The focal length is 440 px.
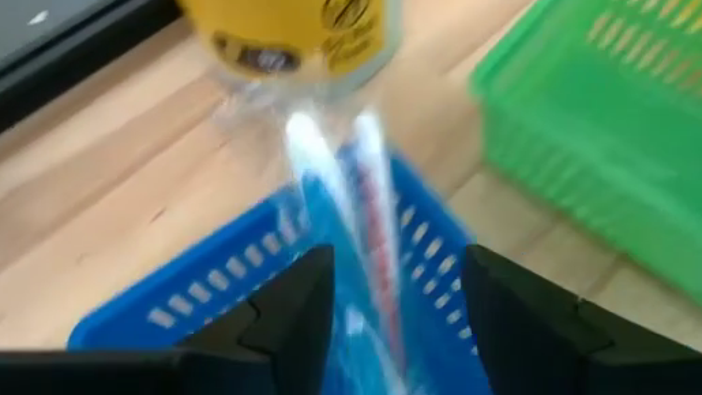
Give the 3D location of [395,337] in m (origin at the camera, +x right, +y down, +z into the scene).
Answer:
(0.014, 0.043, 0.136)

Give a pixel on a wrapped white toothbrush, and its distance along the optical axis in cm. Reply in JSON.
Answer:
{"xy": [337, 200], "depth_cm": 13.1}

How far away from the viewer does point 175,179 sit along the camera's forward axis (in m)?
0.209

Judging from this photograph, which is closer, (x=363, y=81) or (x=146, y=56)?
(x=363, y=81)

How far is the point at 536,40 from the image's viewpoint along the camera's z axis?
0.584 ft

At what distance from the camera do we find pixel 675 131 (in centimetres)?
20.2

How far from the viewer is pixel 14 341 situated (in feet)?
0.602

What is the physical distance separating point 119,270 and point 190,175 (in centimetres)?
5.2

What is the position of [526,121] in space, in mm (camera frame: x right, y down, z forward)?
(59, -25, 147)

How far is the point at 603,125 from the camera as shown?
0.205 m

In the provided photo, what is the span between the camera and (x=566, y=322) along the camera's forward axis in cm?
6.6

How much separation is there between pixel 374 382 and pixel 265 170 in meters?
0.111

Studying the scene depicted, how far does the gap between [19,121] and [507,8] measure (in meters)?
0.265

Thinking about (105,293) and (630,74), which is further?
(630,74)

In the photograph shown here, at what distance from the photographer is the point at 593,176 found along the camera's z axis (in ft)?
0.473

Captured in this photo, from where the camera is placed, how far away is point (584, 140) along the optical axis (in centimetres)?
20.3

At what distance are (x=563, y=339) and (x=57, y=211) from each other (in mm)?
220

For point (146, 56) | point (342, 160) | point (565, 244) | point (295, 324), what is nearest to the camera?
point (295, 324)
